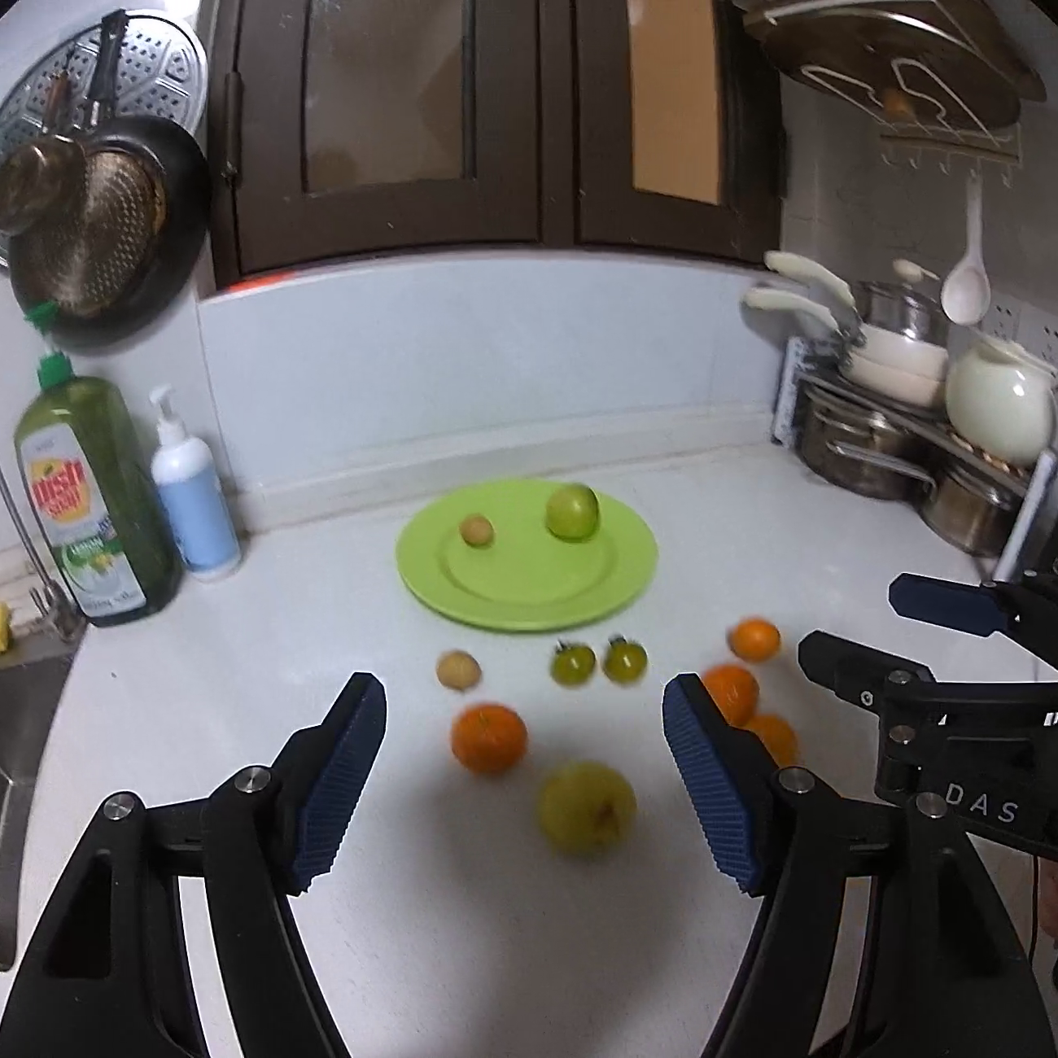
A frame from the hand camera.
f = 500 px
Of the green plate and the yellow-green apple seen at x=585, y=806, which sits deeper in the scene?
the green plate
What's the 3D distance the small tan fruit seen at x=478, y=531 to the pump bottle seen at x=194, y=504? Roughly is fine.
26cm
I'm about to grab the green apple seen at x=573, y=511. How wide is it? Roughly is fine.
5cm
Tell me the distance from the viewpoint to the green apple seen at x=573, y=511. Roughly is fine.
43cm
